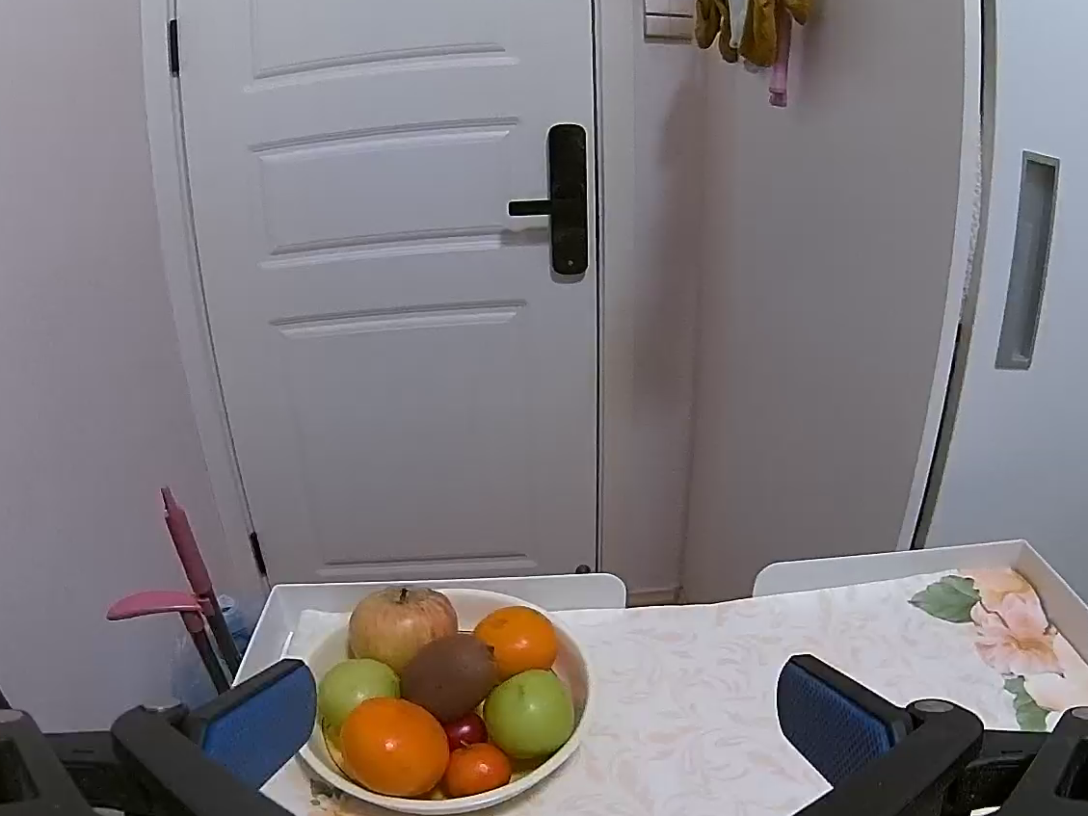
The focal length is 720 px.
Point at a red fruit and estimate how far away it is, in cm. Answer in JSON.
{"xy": [467, 731], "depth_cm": 40.2}
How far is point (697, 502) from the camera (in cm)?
145.7
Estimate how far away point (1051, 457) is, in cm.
60.3
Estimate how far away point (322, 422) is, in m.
1.386
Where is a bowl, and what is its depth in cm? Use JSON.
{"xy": [484, 600], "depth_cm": 52.2}
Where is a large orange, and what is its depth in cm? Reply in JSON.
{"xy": [392, 744], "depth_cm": 36.4}
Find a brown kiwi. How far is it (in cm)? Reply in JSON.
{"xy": [451, 674], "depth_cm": 40.3}
